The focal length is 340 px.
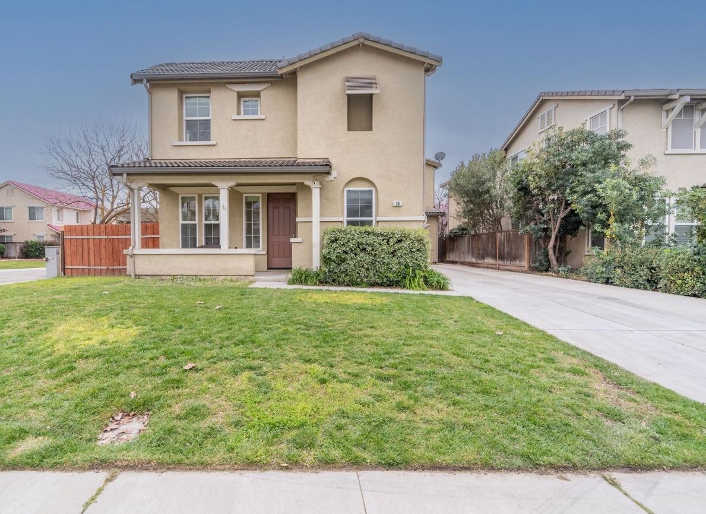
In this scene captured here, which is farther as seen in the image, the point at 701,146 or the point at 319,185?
the point at 701,146

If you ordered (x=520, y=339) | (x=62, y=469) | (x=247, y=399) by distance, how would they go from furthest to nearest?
(x=520, y=339), (x=247, y=399), (x=62, y=469)

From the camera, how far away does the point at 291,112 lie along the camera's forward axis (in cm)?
1128

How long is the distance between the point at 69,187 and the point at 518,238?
85.4 feet

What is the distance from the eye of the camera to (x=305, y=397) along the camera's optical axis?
3.02 metres

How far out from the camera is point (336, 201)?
10609 mm

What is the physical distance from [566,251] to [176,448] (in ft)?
51.6

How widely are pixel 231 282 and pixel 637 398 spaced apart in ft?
27.4

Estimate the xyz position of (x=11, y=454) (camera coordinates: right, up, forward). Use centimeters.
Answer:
(-233, -135, 231)

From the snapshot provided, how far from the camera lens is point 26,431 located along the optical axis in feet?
8.34

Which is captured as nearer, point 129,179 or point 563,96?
point 129,179

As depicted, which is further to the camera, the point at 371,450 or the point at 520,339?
the point at 520,339

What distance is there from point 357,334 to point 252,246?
818cm

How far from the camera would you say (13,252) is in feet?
101

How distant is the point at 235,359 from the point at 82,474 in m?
1.65

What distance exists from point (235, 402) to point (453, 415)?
1.85m

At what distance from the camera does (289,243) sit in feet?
38.9

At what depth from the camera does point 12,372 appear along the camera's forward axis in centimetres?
346

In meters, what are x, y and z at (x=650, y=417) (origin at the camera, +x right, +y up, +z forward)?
(2.45, -1.32, 2.78)

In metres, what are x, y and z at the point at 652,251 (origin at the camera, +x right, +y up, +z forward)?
(8.63, 0.17, 9.72)

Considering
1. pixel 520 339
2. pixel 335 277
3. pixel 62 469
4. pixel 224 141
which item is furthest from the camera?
pixel 224 141

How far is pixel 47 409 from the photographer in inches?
111

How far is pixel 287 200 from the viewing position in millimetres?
11734
